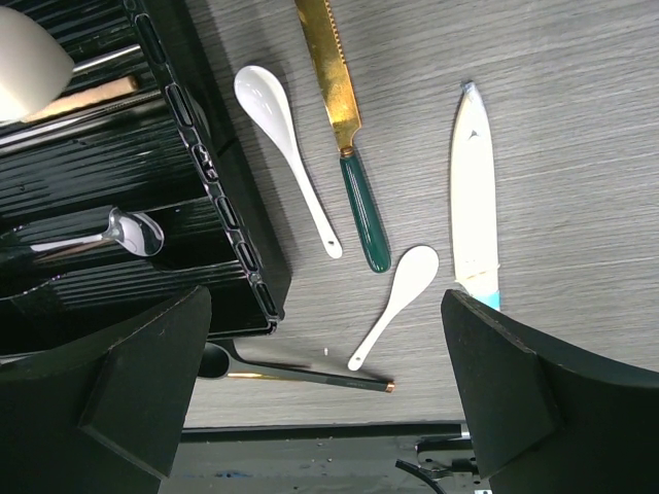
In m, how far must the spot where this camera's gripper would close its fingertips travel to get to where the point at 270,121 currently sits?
0.12

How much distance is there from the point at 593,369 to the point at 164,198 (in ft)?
0.79

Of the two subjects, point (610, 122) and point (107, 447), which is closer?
point (107, 447)

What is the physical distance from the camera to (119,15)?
7.84 inches

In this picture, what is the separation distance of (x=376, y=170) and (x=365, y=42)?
6.8 centimetres

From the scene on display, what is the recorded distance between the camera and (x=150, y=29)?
0.16 metres

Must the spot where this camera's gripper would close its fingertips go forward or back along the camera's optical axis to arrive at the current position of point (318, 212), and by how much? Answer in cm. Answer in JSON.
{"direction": "forward", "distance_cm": 10.2}

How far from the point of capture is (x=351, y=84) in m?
0.21

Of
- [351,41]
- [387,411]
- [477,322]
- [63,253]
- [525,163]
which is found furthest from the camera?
[387,411]

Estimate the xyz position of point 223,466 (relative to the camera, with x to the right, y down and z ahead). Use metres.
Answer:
(-0.118, 0.242, 0.440)

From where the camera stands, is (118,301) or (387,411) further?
(387,411)

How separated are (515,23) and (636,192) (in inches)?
4.63

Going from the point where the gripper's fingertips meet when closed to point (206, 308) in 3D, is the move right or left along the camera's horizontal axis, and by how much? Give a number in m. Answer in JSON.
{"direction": "left", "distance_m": 0.043}

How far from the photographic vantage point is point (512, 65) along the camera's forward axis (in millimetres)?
195

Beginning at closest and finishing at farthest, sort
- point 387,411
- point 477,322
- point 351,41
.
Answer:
point 477,322, point 351,41, point 387,411

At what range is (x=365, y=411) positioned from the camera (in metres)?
0.36

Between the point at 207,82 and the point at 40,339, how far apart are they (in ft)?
0.76

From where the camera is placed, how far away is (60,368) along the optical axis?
7.3cm

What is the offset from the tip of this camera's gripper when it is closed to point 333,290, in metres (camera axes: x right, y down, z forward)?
(0.004, 0.013, 0.138)

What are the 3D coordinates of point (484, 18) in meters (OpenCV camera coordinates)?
(0.072, -0.107, 0.186)

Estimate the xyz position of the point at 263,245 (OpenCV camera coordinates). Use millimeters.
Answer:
(-42, -1, 251)

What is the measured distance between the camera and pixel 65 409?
69mm

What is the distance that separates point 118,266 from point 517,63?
27.7cm

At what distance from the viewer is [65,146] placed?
0.24m

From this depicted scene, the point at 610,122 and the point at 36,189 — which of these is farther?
the point at 36,189

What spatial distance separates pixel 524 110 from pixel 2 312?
1.322 ft

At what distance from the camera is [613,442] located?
60mm
